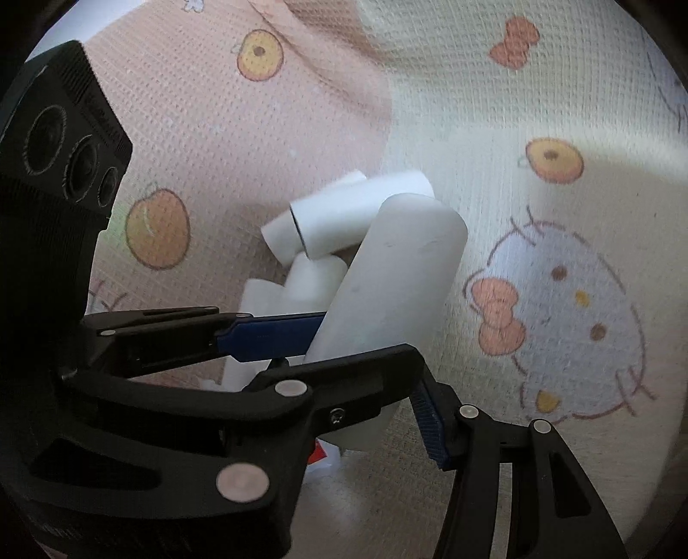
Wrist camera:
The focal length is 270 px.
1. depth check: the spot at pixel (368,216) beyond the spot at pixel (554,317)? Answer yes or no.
yes
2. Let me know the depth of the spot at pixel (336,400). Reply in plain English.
Around 77 millimetres.
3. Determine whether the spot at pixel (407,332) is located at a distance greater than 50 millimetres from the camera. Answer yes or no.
yes
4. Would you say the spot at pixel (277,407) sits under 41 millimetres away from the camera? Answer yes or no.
no
